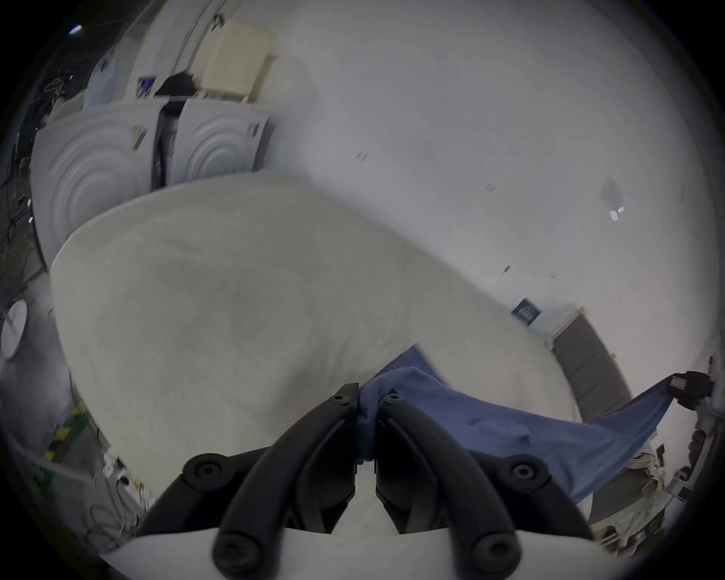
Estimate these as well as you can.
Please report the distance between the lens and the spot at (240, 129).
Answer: Maybe 774mm.
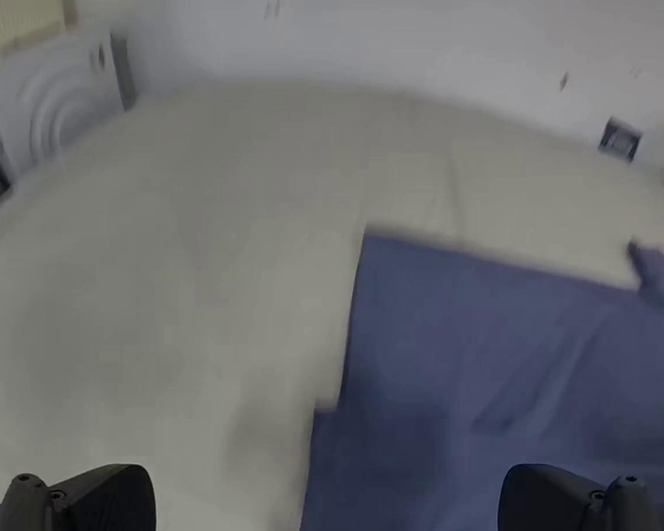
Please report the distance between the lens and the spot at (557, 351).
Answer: Maybe 290mm.
